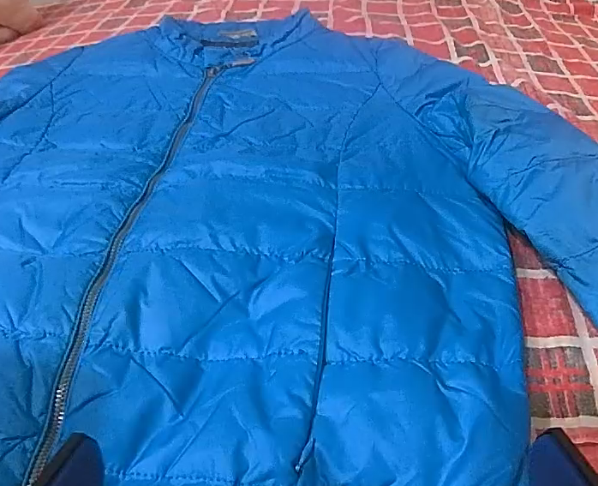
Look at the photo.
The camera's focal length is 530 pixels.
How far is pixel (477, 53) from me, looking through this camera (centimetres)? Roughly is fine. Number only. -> 54
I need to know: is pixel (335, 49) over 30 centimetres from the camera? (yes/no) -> Yes.
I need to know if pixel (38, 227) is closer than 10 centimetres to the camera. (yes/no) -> No.
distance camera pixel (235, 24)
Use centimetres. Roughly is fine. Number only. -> 59
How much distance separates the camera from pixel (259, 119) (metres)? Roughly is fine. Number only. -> 0.42
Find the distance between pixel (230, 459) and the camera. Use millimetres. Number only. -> 207
